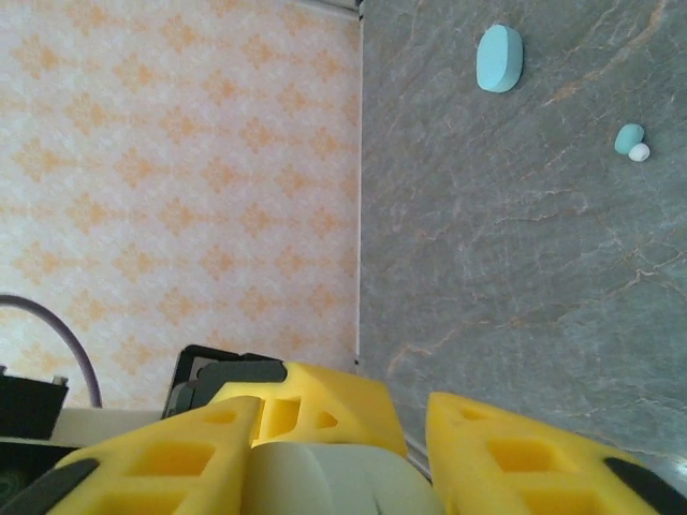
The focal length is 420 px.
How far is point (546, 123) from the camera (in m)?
0.370
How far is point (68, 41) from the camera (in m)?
0.591
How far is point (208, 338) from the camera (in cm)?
68.6
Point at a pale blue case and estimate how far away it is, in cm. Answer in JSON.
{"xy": [499, 57], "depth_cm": 38.7}
